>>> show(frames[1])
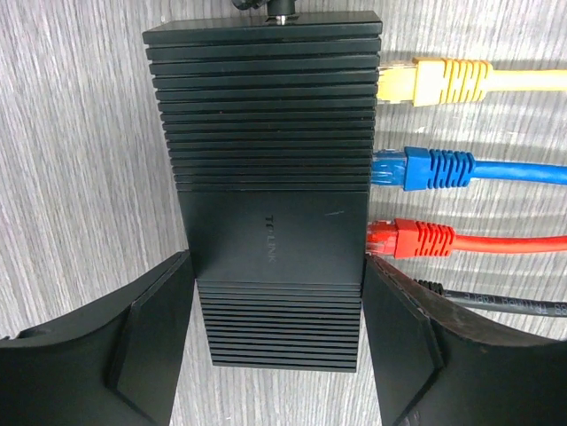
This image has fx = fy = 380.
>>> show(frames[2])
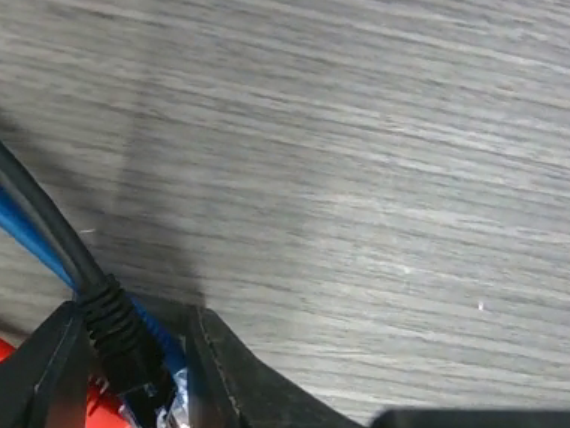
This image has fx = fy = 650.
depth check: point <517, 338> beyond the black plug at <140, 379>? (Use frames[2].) yep
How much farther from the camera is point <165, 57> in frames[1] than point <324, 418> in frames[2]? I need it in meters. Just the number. 0.022
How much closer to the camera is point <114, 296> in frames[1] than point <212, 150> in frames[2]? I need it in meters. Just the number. 0.037
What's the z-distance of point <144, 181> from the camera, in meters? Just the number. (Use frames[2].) 0.134
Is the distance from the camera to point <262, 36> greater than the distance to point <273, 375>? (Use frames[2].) yep
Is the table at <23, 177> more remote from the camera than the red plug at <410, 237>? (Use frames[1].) yep
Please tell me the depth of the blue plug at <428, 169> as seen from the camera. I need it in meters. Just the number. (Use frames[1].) 0.129
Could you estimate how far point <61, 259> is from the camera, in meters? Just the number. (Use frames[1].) 0.190
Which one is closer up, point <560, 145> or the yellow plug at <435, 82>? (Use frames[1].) yellow plug at <435, 82>
